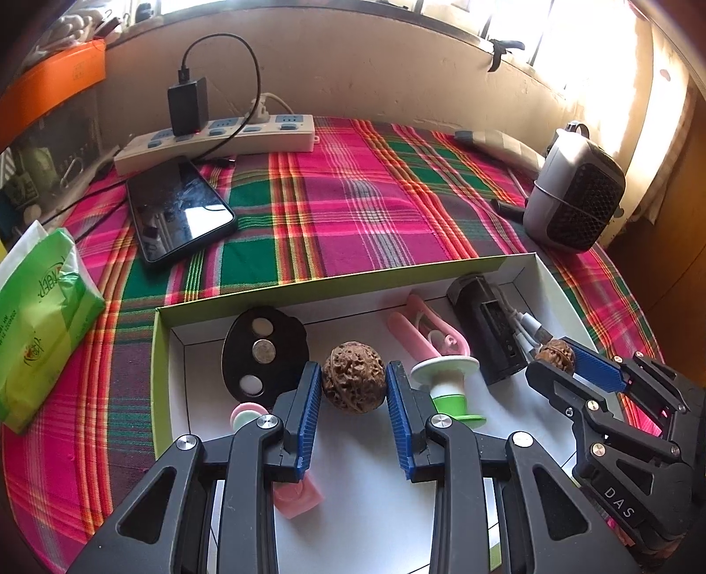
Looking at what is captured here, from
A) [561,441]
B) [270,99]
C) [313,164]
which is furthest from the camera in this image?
[270,99]

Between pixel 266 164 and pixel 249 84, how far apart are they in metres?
0.22

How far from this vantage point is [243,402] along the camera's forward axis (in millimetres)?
103

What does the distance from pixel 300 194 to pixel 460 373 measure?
0.18m

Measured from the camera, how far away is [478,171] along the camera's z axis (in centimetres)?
33.1

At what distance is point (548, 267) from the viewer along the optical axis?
22.3 cm

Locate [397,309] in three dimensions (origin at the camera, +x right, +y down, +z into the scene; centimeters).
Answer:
(2.6, 0.5, 15.6)

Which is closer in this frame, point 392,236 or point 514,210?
point 392,236

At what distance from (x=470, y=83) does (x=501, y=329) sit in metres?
0.49

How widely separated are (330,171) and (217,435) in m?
0.24

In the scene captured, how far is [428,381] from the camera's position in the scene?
0.13 m

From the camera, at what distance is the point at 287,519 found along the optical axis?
3.43 inches

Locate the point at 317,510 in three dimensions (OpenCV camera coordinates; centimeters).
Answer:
(-1.5, 9.1, 9.2)

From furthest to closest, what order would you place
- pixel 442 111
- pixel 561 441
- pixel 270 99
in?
pixel 442 111, pixel 270 99, pixel 561 441

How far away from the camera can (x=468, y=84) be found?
13.88 inches

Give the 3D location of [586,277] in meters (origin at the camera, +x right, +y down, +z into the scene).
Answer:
(0.280, -0.027, 0.235)

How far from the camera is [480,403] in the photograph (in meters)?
0.13

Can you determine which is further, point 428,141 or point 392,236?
point 428,141

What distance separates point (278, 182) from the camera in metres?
0.22

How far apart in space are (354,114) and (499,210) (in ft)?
0.98

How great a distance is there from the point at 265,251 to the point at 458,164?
30.2 centimetres

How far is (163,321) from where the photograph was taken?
102mm

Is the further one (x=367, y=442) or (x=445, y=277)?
(x=445, y=277)
